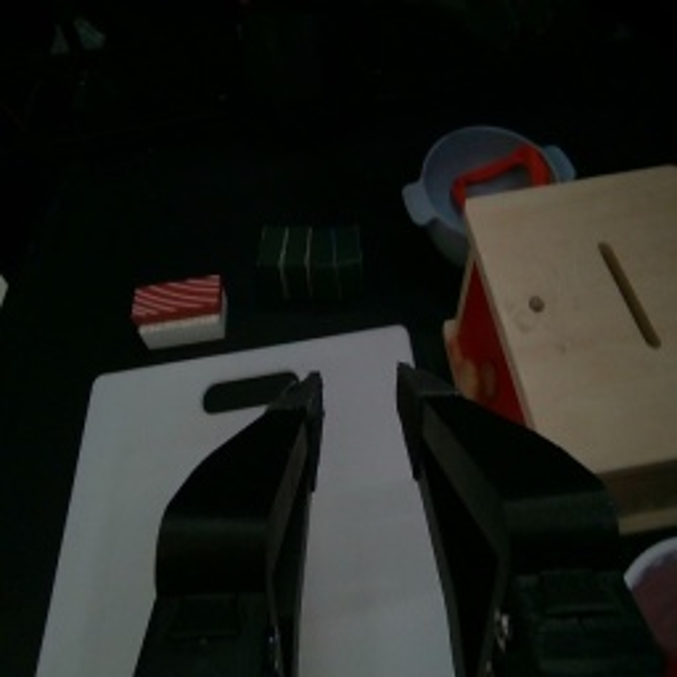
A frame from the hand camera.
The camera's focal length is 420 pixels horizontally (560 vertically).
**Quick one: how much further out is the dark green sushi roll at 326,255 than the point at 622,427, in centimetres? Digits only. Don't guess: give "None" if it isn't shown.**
15.3

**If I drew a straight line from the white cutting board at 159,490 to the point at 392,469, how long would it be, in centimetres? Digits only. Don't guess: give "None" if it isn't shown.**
16.2

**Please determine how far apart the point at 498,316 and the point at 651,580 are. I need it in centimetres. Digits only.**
11.1

